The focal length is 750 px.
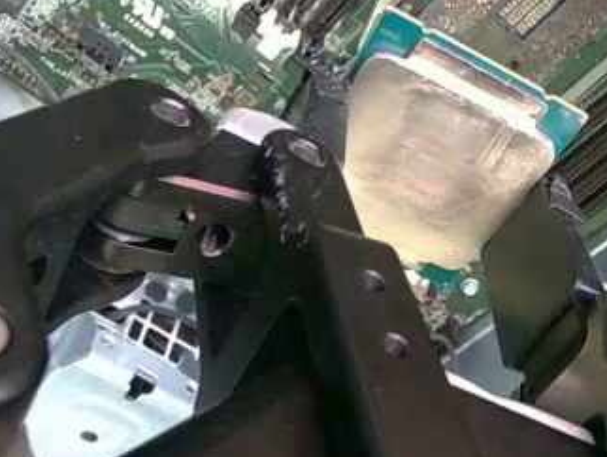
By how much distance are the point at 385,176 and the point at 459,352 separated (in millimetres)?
195

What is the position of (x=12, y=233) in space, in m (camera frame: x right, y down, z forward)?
(-0.028, 0.000, 0.075)

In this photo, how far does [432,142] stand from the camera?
0.14m

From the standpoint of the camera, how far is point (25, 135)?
0.292 ft

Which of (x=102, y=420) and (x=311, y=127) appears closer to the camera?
(x=311, y=127)

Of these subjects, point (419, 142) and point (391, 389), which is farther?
point (419, 142)

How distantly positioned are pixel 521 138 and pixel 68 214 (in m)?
0.09

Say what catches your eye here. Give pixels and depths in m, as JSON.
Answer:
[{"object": "cpu", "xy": [432, 146], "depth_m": 0.142}]

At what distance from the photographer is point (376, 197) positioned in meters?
0.15

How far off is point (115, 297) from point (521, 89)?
81 mm

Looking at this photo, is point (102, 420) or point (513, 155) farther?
point (102, 420)

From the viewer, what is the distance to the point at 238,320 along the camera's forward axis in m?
0.11

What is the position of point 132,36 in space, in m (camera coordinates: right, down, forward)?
(-0.058, -0.066, 0.261)

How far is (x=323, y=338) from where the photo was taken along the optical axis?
8.0cm

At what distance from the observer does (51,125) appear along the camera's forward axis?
0.09 metres

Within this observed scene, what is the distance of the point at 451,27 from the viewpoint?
0.24 metres

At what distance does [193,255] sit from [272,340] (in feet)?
0.07

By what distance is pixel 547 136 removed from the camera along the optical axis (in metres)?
0.14
